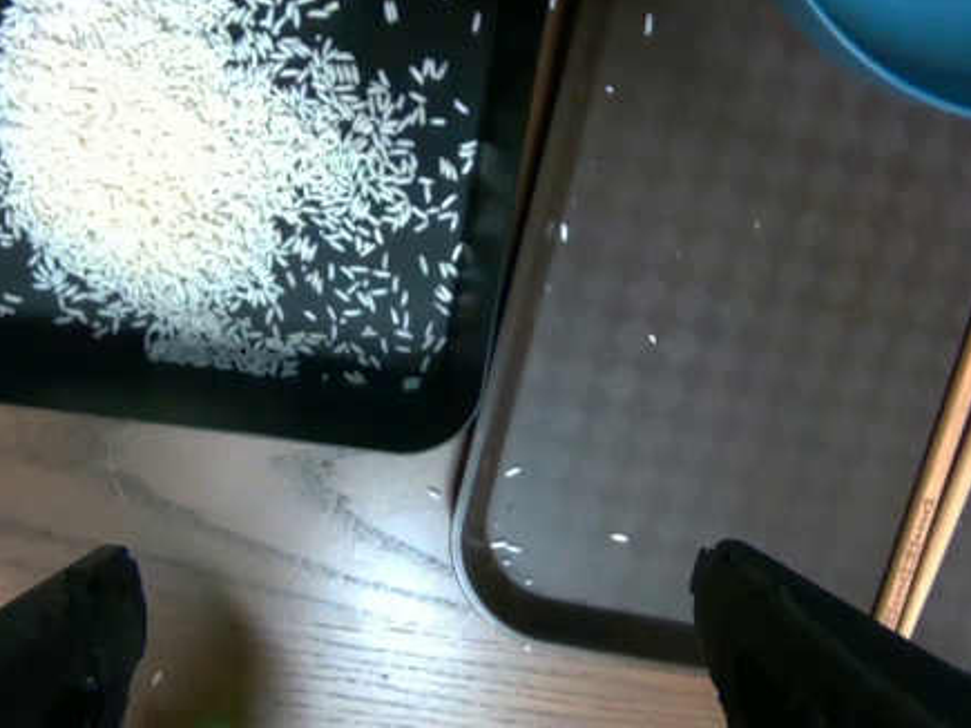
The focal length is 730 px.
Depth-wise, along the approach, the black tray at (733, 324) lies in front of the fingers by 6.7 inches.
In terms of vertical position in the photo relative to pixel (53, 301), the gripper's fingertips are further down.
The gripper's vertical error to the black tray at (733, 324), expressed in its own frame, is 1.8 inches down.
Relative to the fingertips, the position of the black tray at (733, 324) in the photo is higher.
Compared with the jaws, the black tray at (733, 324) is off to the right.
